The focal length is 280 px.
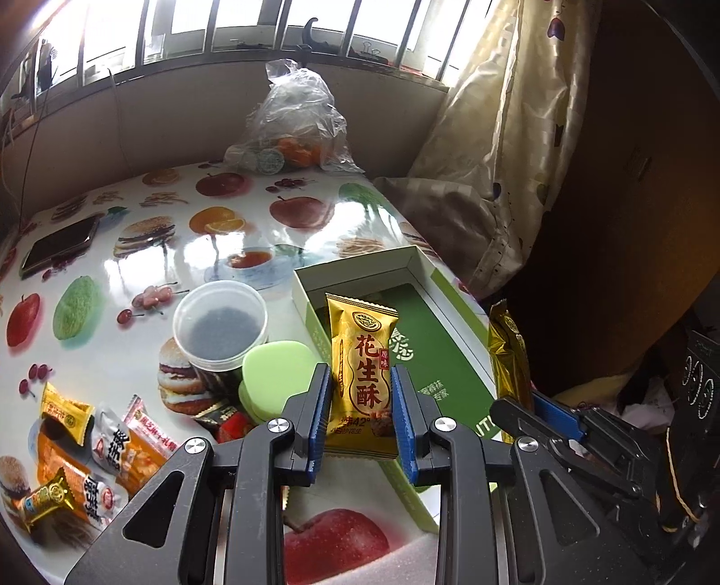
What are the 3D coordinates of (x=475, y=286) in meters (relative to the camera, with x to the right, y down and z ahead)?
(0.271, -0.036, 0.597)

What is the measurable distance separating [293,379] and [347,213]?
0.952 ft

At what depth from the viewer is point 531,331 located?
0.842 metres

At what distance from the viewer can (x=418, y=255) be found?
12.09 inches

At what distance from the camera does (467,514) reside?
45 millimetres

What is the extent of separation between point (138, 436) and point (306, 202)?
36.1 centimetres

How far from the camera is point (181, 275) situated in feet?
0.834

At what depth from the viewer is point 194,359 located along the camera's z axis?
14.9cm

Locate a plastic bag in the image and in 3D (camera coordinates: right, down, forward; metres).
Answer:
[297,126], at (-0.095, -0.278, 0.368)

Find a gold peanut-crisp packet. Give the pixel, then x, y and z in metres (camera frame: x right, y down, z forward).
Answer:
(361, 365), at (0.002, 0.026, 0.114)

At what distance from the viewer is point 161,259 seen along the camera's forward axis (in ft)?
0.854

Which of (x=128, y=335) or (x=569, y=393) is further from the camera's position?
(x=569, y=393)

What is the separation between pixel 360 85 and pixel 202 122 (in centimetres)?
34.3

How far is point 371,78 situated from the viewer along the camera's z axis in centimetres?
46.7

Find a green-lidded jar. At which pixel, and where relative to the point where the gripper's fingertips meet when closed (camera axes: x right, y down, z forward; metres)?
(275,374), offset (-0.048, 0.007, 0.022)

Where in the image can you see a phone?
[61, 245]

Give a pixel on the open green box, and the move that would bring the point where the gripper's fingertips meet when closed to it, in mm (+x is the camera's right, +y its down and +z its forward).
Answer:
[432,342], offset (75, 5, 137)

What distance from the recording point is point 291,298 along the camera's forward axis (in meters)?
0.269

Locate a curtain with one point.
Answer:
(491, 180)

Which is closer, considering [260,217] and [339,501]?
[339,501]

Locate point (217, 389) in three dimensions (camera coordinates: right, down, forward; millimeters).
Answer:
(-110, 69, 190)

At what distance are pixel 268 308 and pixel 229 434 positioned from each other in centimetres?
12.9

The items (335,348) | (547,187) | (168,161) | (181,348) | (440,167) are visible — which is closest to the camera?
(335,348)
